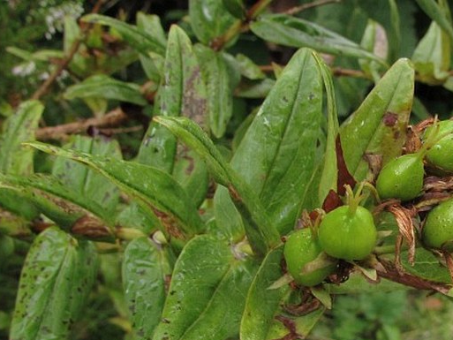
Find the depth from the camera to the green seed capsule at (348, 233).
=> 20.5 centimetres
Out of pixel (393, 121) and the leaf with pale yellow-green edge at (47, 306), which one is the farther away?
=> The leaf with pale yellow-green edge at (47, 306)
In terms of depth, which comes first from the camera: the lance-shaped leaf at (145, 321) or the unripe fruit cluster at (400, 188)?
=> The unripe fruit cluster
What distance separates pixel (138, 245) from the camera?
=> 26.7 centimetres
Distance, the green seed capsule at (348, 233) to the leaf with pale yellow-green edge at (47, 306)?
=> 11.2 centimetres
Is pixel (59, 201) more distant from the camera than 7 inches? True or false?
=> True
